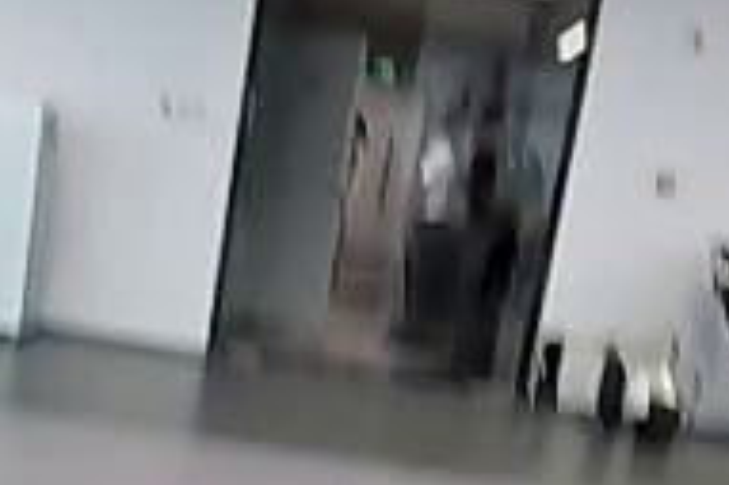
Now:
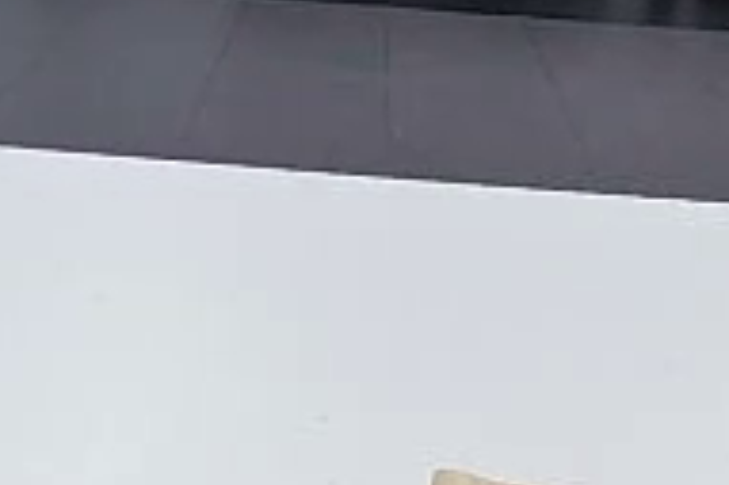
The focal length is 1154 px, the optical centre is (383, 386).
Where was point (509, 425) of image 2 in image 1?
out of view
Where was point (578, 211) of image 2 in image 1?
out of view
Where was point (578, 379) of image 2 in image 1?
out of view
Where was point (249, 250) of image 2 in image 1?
out of view
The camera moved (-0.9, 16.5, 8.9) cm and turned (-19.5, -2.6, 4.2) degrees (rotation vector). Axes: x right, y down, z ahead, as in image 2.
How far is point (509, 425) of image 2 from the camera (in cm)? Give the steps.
Match in image 1: out of view, so can't triangulate
Estimated depth ≈ 30.4 cm
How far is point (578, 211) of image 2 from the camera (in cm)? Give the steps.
Match in image 1: out of view, so can't triangulate
Estimated depth ≈ 44.9 cm
